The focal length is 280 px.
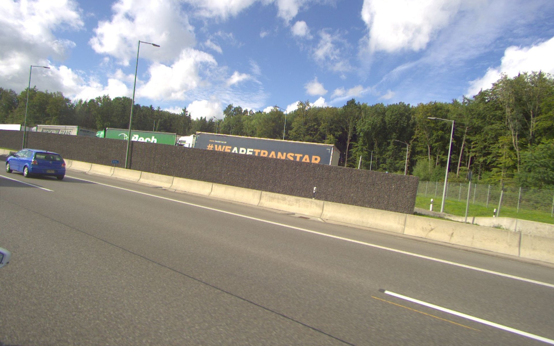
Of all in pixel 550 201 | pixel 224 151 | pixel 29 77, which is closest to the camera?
pixel 224 151

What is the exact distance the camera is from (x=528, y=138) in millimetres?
59692

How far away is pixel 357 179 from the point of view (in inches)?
744

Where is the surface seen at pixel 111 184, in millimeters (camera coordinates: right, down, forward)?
(-9908, 201, 16945)

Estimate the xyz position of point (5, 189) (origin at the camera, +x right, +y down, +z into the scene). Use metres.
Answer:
(-9.21, 0.29, 9.62)

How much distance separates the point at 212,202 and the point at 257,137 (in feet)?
37.4

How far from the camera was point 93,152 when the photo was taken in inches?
1235

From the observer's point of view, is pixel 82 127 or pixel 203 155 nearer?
pixel 203 155

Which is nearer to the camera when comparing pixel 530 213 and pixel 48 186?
pixel 48 186

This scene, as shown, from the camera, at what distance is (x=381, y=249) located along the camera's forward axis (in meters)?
7.95

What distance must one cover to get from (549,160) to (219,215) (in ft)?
138

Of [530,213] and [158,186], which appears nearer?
[158,186]

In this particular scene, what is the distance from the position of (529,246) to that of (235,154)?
17.9 metres

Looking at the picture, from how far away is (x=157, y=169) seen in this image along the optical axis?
84.3 feet

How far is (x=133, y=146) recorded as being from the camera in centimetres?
2756

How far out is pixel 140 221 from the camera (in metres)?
7.32

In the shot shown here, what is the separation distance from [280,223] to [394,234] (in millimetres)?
4381

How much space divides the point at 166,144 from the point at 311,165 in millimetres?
13475

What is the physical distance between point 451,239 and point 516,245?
1.87 meters

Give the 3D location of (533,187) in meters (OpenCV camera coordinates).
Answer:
(30.91, 0.79, 34.52)

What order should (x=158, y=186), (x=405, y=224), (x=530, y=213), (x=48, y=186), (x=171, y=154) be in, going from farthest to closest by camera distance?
(x=530, y=213), (x=171, y=154), (x=158, y=186), (x=48, y=186), (x=405, y=224)

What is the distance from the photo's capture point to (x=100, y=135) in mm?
37632

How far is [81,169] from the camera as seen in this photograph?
80.9 feet
